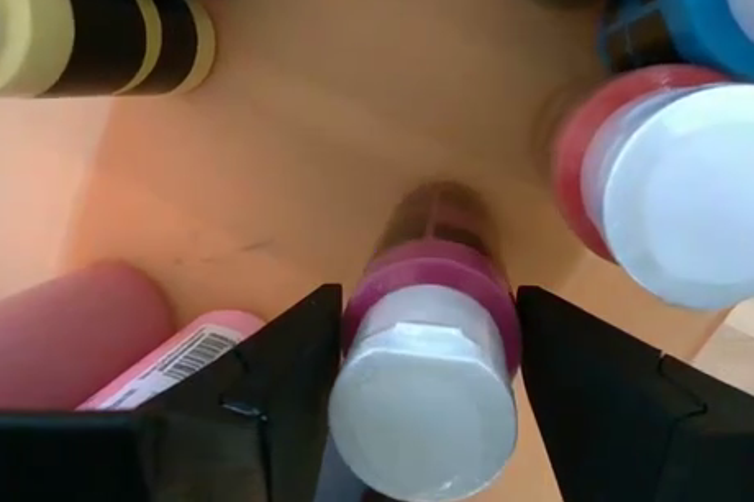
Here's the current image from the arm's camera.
Q1. fingertip offset to the pink squeeze bottle seen at [5, 350] in gripper frame?
Options: right 11cm, up 3cm, forward 2cm | left 11cm, up 3cm, forward 2cm | left 11cm, down 3cm, forward 2cm | right 11cm, down 3cm, forward 2cm
A1. left 11cm, down 3cm, forward 2cm

Q2. For pointing straight at the white cap seen at [426, 301], is the needed shift up or down in the camera frame?
Options: down | up
A2. up

Q3. Report fingertip-to-small pink paint pot seen at [422, 406] range.
Options: 1cm | 4cm | 2cm | 6cm
A3. 4cm

Q4. depth from camera for the white cap seen at [426, 301]
Options: 14cm | 8cm
A4. 8cm

